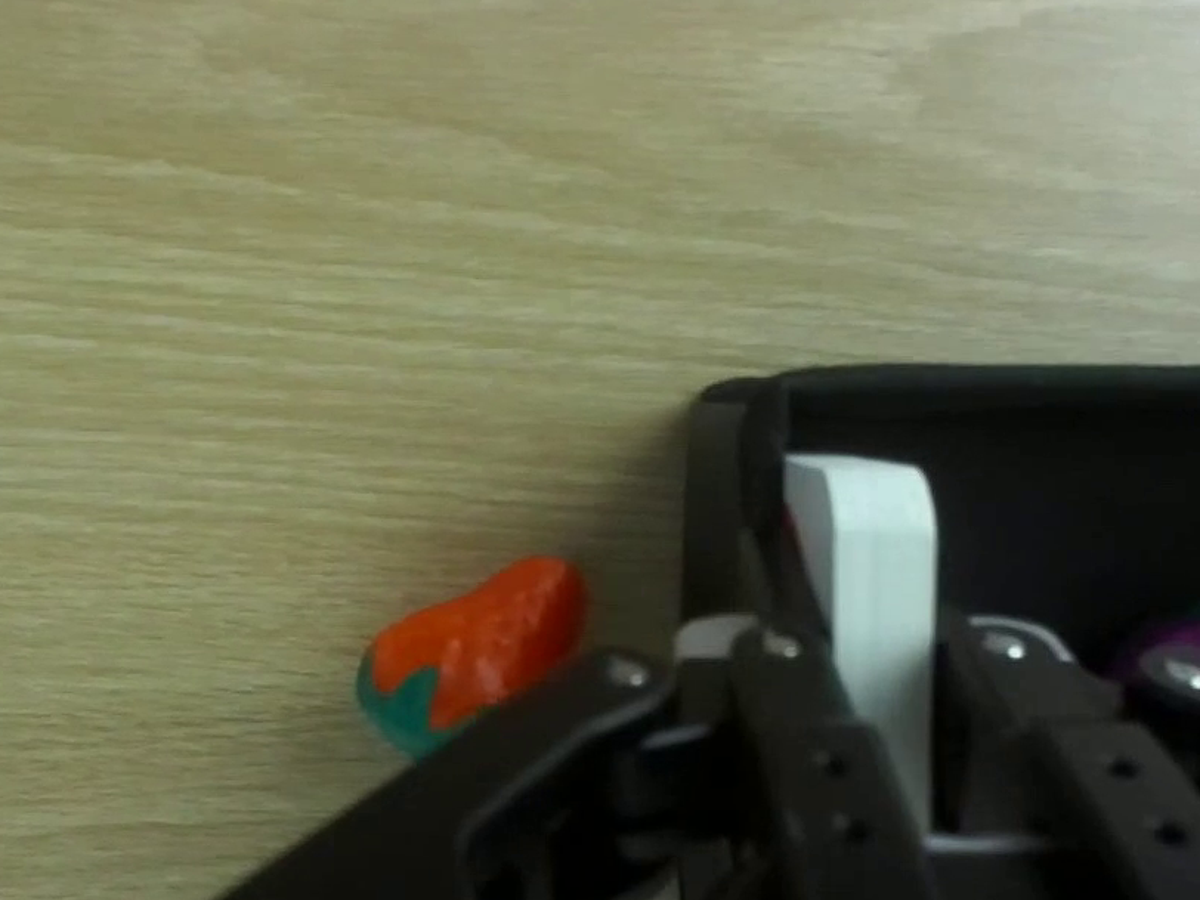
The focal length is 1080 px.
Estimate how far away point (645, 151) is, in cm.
23.0
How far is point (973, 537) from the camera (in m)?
0.24
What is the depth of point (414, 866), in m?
0.09
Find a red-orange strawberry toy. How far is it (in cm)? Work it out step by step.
Pixel: (494, 636)
Endpoints: (370, 714), (580, 577)
Size in pixels = sqrt((580 - 370)**2 + (714 - 577)**2) = 251 px
Physical size ~ 5.0 cm
Distance from the camera = focal length * physical size / size in pixels = 1080 * 5.0 / 251 = 21.5 cm
